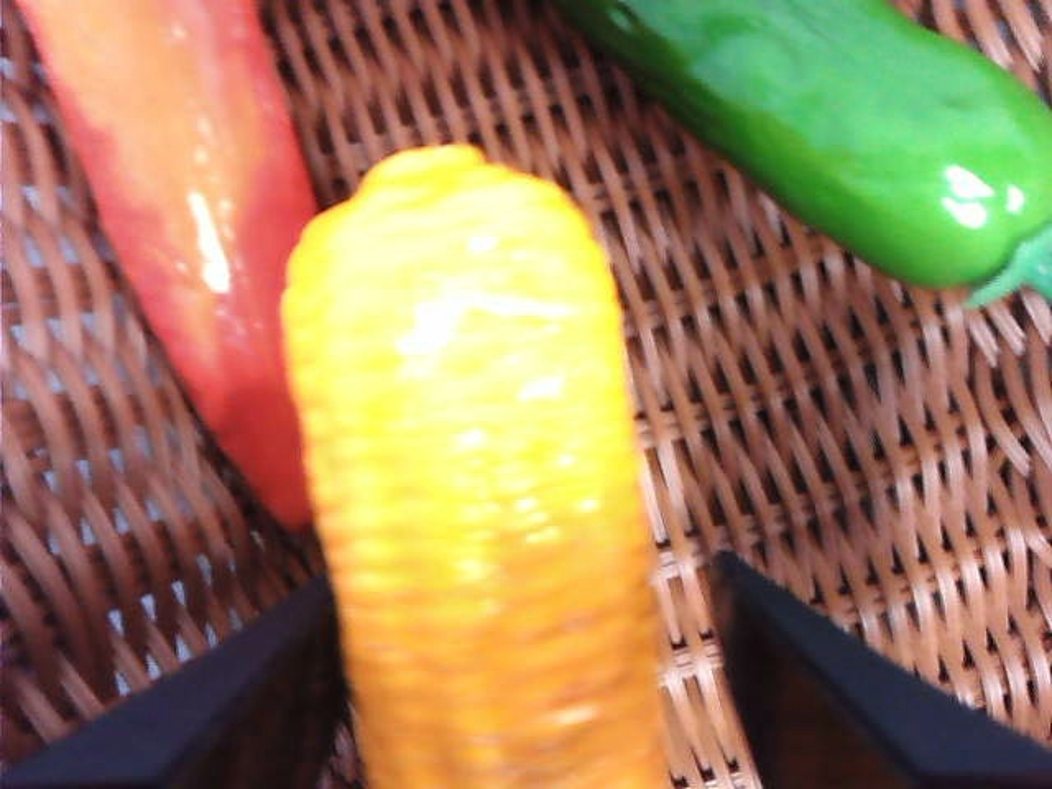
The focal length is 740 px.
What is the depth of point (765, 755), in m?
0.101
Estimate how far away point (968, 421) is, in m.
0.137
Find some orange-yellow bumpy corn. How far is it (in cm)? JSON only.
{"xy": [477, 493], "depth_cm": 9.2}
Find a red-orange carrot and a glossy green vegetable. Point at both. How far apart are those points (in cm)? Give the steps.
Red-orange carrot: at (181, 214), depth ≈ 11.1 cm
Glossy green vegetable: at (839, 132), depth ≈ 11.0 cm
Gap across the image ≈ 9.8 cm
Depth gap = 11.1 - 11.0 = 0.1 cm
Total distance = √(gap across the image² + depth gap²) = √(9.8² + 0.1²) = 9.8 cm
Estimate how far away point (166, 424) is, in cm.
12.5
